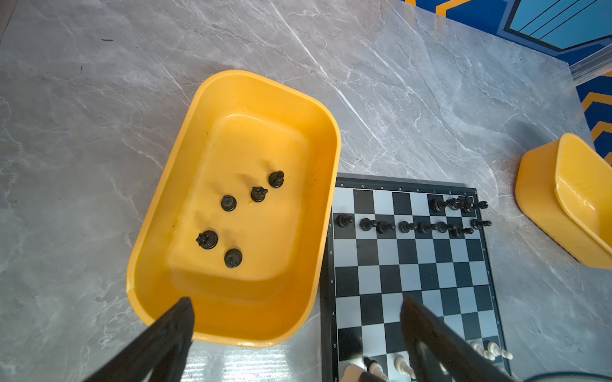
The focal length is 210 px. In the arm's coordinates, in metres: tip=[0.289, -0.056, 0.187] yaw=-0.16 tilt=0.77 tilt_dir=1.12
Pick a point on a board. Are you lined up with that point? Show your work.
Board: pixel (413, 264)
Going straight down, the gripper lands at: (257, 272)
Gap right in the image ≈ 0.214 m
Gap up in the image ≈ 0.004 m
Image right, in the arm's axes = (cos(yaw), sin(yaw)) = (cos(-0.16), sin(-0.16)) = (0.987, -0.159)
Image up, in the arm's axes = (-sin(yaw), cos(yaw)) = (0.159, 0.987)
Move = gap right × image right + gap up × image up = 0.214 × (0.987, -0.159) + 0.004 × (0.159, 0.987) = (0.212, -0.030) m
Goal = tip + move = (0.289, -0.056) + (0.212, -0.030) = (0.501, -0.086) m
Length of the move = √(0.212² + (-0.030)²) = 0.214 m
Lined up (within 0.02 m)? 0.214 ≥ 0.02, so no
